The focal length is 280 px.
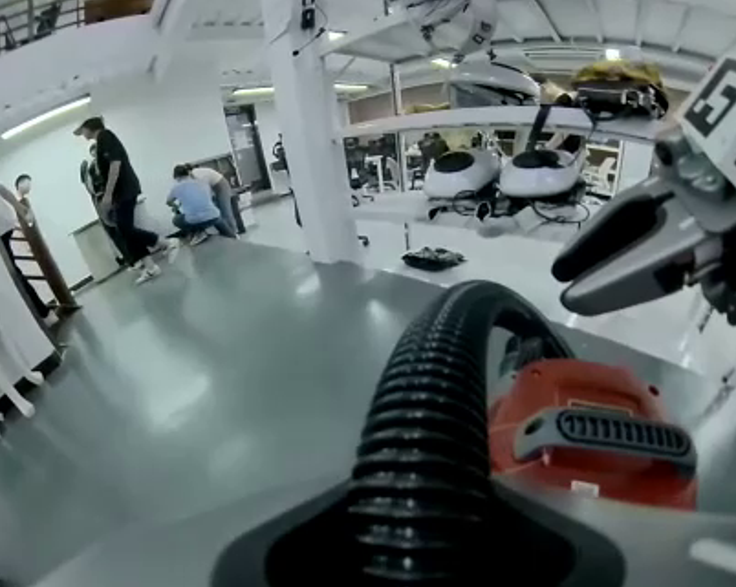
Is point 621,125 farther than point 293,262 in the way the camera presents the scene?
No

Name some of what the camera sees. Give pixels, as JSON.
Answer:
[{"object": "hose", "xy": [420, 416]}]

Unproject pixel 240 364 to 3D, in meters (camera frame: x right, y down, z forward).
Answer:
(-0.502, 0.266, 1.026)

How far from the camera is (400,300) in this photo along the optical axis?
1.211 meters

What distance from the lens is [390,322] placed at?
1.079m

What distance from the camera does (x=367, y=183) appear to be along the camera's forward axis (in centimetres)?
500.8

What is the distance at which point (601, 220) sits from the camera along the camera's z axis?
6.63 inches

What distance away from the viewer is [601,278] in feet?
0.441

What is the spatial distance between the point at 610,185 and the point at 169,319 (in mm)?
6432

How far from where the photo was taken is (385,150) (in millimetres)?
5046

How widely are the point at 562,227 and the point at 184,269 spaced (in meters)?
2.820

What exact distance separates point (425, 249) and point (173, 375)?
1.564 metres

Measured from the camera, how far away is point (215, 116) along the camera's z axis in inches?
160.37

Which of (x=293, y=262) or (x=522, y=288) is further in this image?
(x=293, y=262)

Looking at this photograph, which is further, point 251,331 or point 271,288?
point 271,288

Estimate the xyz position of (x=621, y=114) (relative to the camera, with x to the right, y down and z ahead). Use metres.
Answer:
(0.657, -0.528, 0.511)

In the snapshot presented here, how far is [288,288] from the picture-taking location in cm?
154.0

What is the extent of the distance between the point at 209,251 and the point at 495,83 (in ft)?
9.162
